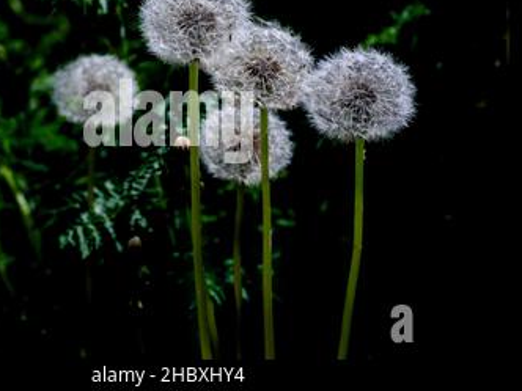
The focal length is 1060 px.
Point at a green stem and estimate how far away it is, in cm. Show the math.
Position in the image: (195, 214)
Endpoints: (192, 63), (205, 358)
Size in pixels = √((205 - 192)² + (358 - 63)²) = 295 px
Actual size ≈ 12.0 cm
Distance from the camera = focal length × actual size / size in pixels = 1060 × 12.0 / 295 = 43.1 cm
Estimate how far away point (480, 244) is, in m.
0.56
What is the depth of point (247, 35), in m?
0.43
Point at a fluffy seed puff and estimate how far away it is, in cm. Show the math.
Position in the image: (359, 96)
Endpoints: (304, 96), (414, 95)
Size in pixels = √((414 - 304)² + (96 - 95)²) = 110 px
Actual size ≈ 4.5 cm
Distance from the camera = focal length × actual size / size in pixels = 1060 × 4.5 / 110 = 43.4 cm
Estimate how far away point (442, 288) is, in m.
0.56
